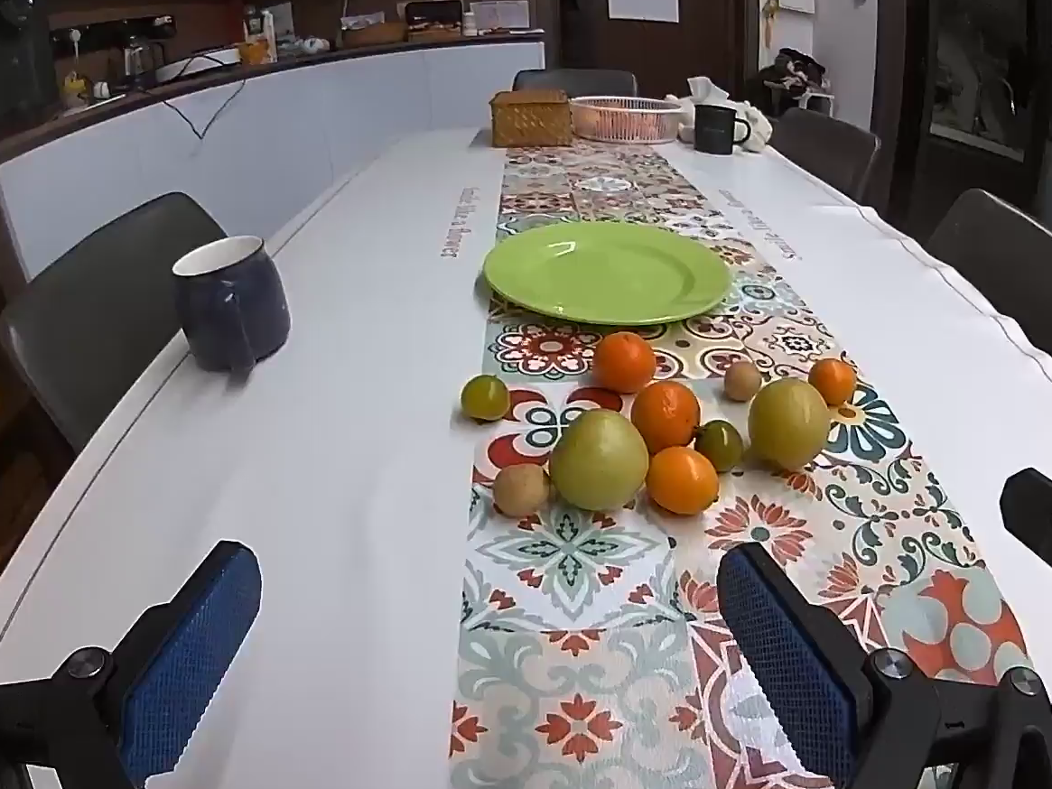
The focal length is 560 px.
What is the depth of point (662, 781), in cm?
15.8
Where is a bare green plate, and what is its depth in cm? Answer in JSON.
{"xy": [609, 273], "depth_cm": 48.8}
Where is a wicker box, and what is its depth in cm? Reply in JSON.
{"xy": [532, 119], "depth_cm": 97.9}
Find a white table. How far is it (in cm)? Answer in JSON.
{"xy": [333, 498], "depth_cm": 28.9}
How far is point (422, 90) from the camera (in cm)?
187.5
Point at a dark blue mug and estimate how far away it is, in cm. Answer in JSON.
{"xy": [234, 301], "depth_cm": 35.2}
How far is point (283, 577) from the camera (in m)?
0.246
